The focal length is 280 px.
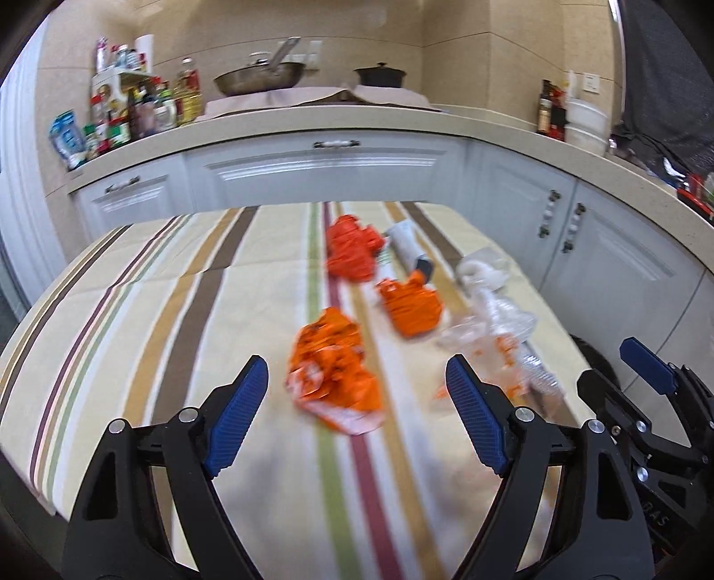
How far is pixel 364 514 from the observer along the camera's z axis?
4.35 inches

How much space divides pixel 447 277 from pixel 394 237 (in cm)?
8.1

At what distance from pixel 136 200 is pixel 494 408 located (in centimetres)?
82.0

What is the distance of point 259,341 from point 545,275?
0.63 meters

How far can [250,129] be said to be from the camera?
531mm

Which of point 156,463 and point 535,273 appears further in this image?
point 535,273

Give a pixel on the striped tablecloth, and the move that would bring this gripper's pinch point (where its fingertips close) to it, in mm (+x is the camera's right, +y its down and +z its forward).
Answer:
[179,312], offset (-178, -10, 101)

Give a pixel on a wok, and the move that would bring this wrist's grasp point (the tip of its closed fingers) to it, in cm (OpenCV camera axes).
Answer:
(259, 77), offset (-29.1, -65.2, 46.3)

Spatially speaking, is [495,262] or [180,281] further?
[180,281]

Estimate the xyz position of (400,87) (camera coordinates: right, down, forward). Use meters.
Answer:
(0.151, -0.721, 0.788)

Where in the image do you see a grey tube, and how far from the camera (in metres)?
(408, 249), 0.284 metres

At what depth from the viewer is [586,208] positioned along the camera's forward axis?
1.315ft

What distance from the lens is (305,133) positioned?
58.7cm

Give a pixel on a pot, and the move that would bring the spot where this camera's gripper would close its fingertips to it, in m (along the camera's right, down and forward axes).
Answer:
(379,73), offset (0.073, -0.772, 0.603)

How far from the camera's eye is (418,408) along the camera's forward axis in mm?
166

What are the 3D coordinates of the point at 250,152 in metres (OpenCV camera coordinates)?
(-0.264, -0.331, 0.576)

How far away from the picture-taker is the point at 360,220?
0.41 m

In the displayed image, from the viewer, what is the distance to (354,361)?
0.17 m

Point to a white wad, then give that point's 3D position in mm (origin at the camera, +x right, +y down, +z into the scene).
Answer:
(482, 269), at (119, -18, 246)

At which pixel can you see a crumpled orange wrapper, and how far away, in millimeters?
(333, 365), 147 millimeters

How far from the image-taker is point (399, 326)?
214mm

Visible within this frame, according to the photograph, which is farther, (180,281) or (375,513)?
(180,281)

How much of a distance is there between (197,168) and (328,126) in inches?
13.52
